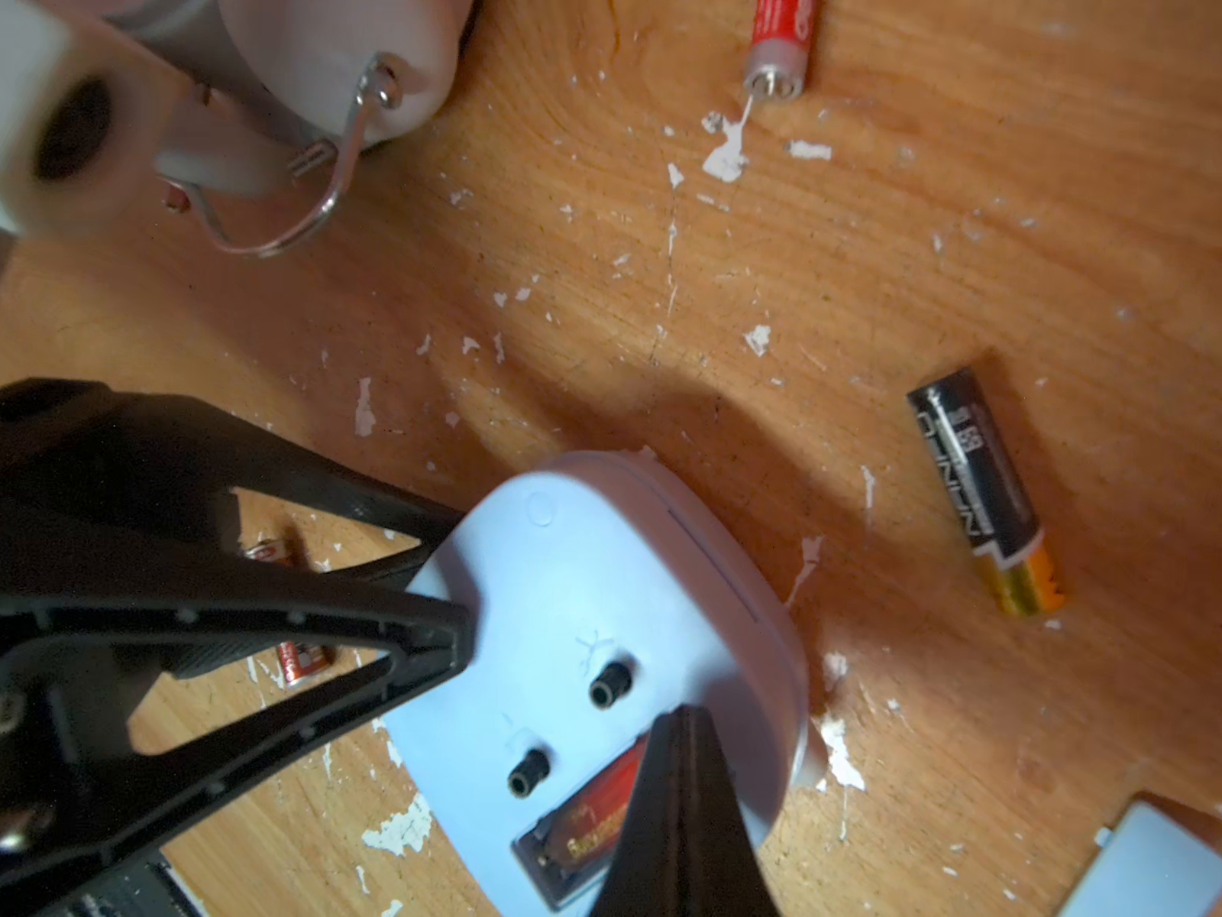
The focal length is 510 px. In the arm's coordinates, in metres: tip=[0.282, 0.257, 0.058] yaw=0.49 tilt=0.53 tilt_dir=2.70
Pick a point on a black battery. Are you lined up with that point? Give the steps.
Black battery: pixel (986, 491)
Where the gripper would land: (699, 717)
Error right in the picture: about 0.053 m
Error up in the picture: about 0.042 m
Picture right, in the arm's axes = (cos(yaw), sin(yaw)) = (cos(0.49), sin(0.49)) = (0.882, 0.471)
Picture up, in the arm's axes = (-sin(yaw), cos(yaw)) = (-0.471, 0.882)
Move = error right * picture right + error up * picture up = 0.053 * (0.882, 0.471) + 0.042 * (-0.471, 0.882) = (0.027, 0.062) m
Target = tip + move = (0.282, 0.257) + (0.027, 0.062) = (0.309, 0.319) m
Length of the move = sqrt(0.027^2 + 0.062^2) = 0.068 m
Lined up (within 0.02 m)? 0.068 >= 0.02, so no
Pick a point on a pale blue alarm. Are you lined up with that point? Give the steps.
Pale blue alarm: pixel (600, 594)
Where the gripper would land: (699, 717)
Error right in the picture: about -0.021 m
Error up in the picture: about 0.022 m
Picture right, in the arm's axes = (cos(yaw), sin(yaw)) = (cos(0.49), sin(0.49)) = (0.882, 0.471)
Picture up, in the arm's axes = (-sin(yaw), cos(yaw)) = (-0.471, 0.882)
Move = error right * picture right + error up * picture up = -0.021 * (0.882, 0.471) + 0.022 * (-0.471, 0.882) = (-0.029, 0.010) m
Target = tip + move = (0.282, 0.257) + (-0.029, 0.010) = (0.253, 0.267) m
Length of the move = sqrt((-0.029)^2 + 0.010^2) = 0.031 m
Lined up (within 0.02 m)? 0.031 >= 0.02, so no
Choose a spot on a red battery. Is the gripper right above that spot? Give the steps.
Red battery: pixel (600, 811)
Where the gripper would land: (699, 717)
Error right in the picture: about -0.021 m
Error up in the picture: about -0.020 m
Picture right, in the arm's axes = (cos(yaw), sin(yaw)) = (cos(0.49), sin(0.49)) = (0.882, 0.471)
Picture up, in the arm's axes = (-sin(yaw), cos(yaw)) = (-0.471, 0.882)
Move = error right * picture right + error up * picture up = -0.021 * (0.882, 0.471) + (-0.020) * (-0.471, 0.882) = (-0.009, -0.028) m
Target = tip + move = (0.282, 0.257) + (-0.009, -0.028) = (0.273, 0.229) m
Length of the move = sqrt((-0.009)^2 + (-0.028)^2) = 0.029 m
Lined up (within 0.02 m)? 0.029 >= 0.02, so no
